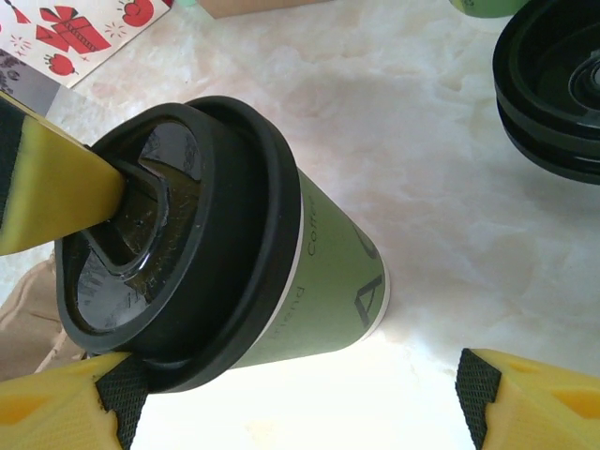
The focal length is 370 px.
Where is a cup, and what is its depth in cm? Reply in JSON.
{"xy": [226, 264], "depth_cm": 8.9}
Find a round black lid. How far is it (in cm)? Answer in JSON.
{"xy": [547, 55], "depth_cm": 14.7}
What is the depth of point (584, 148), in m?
0.12
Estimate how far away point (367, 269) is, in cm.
14.8
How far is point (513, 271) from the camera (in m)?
0.15
